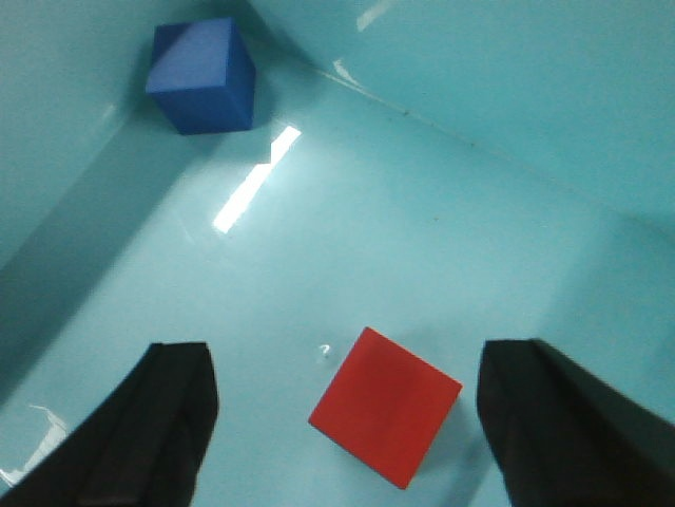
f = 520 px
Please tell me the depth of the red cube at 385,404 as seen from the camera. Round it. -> 16 cm.
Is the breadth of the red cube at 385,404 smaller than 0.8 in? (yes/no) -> No.
